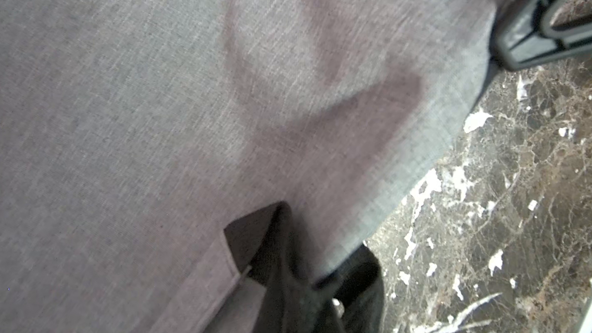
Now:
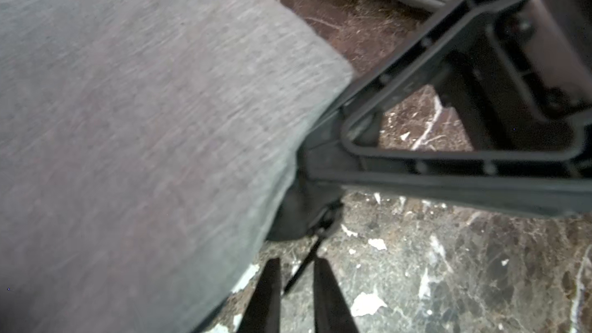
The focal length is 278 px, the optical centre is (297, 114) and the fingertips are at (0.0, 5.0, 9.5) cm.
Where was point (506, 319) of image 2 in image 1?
out of view
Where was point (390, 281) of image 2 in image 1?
[491, 97]
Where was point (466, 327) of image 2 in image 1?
[561, 107]
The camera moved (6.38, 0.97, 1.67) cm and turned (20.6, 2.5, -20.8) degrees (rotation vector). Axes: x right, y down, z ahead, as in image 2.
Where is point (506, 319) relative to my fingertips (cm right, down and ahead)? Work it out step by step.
In image 1: out of view, so can't triangulate
Depth by eye ≈ 20.9 cm
Right of the camera ≈ 15.8 cm
Down from the camera ≈ 14.5 cm
From the fingertips = (right, down, depth) − fingertips = (15.8, 14.5, 20.9) − (0.0, 5.0, 9.5) = (15.8, 9.5, 11.4) cm
Between the fingers? no
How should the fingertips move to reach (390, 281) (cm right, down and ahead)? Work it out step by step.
In image 1: (491, 97)
Lens distortion: small
Corrected for the turn = (491, 97) rotated by (-20.6, -2.5, 20.8) degrees = (464, 271)
Parallax in x = 464 − 390 = 74 px
Pixels from centre = 464 − 297 = 167 px
Depth = (focal length × move right − pixels from centre × move ahead) ÷ parallax = (278 × 6.38 − 167 × 1.67) ÷ 74 = (1773.64 − 278.89) ÷ 74 = 1494.75 ÷ 74 = 20.2 cm
Right of the camera ≈ 6.7 cm
Down from the camera ≈ 11.5 cm
From the fingertips = (right, down, depth) − fingertips = (6.7, 11.5, 20.2) − (0.0, 5.0, 9.5) = (6.7, 6.5, 10.7) cm
Between the fingers? no
